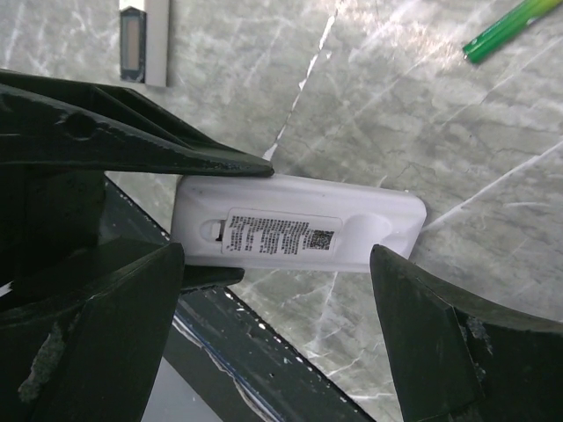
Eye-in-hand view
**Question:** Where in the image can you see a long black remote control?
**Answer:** not in frame

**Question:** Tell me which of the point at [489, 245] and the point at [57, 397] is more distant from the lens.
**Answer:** point at [489, 245]

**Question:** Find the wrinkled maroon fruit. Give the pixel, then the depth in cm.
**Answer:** no wrinkled maroon fruit visible

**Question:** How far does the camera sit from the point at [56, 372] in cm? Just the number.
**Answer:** 6.9

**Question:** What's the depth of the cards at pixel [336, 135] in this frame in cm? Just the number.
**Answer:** not in frame

